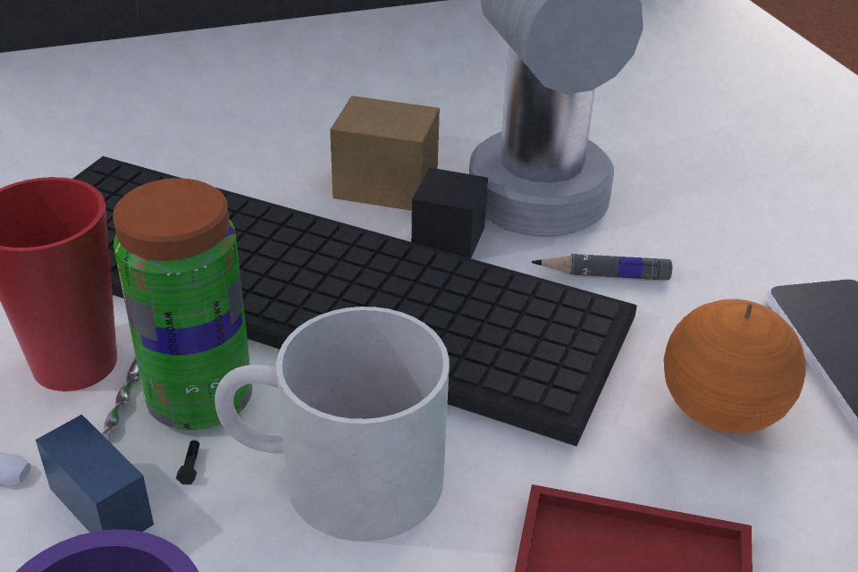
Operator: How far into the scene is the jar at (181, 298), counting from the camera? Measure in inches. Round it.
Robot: 21
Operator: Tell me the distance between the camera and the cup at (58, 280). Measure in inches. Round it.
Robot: 23
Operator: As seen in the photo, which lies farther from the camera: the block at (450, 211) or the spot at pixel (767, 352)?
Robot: block at (450, 211)
